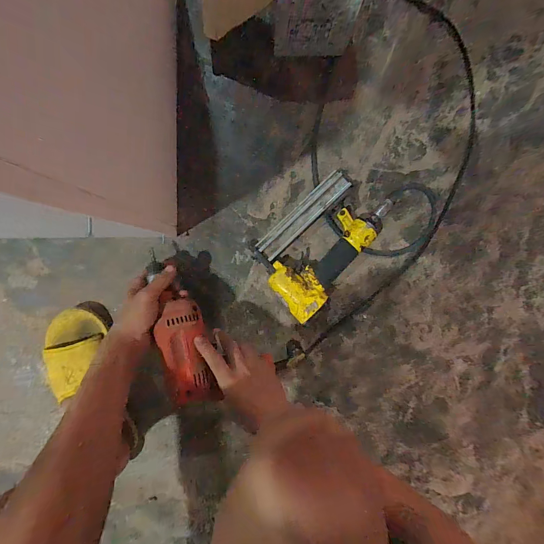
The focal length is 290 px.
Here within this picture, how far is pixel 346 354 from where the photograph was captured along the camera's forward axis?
54.8 cm

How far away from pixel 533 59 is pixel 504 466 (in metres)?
0.76

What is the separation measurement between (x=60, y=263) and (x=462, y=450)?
828mm

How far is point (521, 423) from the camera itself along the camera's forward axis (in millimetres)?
552

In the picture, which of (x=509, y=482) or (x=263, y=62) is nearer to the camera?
(x=263, y=62)

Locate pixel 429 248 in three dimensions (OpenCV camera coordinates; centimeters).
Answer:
(29.4, -4.3, 54.0)

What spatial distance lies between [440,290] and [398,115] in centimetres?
33.6

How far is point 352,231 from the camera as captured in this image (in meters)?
0.49

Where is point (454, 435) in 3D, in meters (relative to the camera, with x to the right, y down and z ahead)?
(0.354, 0.316, 0.561)

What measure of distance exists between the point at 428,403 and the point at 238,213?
513 millimetres

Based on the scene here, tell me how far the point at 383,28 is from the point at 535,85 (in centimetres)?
31.7

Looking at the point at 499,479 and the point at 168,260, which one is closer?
the point at 168,260

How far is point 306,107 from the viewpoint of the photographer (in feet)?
1.71

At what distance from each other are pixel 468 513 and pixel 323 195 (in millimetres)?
682

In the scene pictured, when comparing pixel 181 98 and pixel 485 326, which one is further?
pixel 485 326

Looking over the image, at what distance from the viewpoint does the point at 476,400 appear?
1.837 ft

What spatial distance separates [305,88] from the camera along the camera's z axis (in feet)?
1.70

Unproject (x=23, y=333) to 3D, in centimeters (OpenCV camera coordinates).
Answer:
(-43.8, 10.9, 51.1)

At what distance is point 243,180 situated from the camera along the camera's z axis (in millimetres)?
520

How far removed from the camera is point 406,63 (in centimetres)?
52.4

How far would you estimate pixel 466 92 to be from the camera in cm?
53.2
